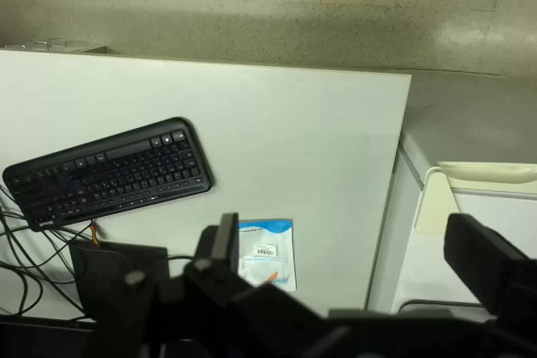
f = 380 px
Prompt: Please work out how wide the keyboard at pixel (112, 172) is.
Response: The real width of the keyboard at pixel (112, 172) is roughly 167 mm.

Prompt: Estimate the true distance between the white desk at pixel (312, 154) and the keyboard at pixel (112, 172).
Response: The direct distance between the white desk at pixel (312, 154) and the keyboard at pixel (112, 172) works out to 424 mm.

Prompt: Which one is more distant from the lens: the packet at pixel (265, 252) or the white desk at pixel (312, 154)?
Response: Of the packet at pixel (265, 252) and the white desk at pixel (312, 154), the more remote from the camera is the packet.

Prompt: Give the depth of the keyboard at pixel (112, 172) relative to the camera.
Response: From where the picture was taken, the keyboard at pixel (112, 172) is about 802 mm away.

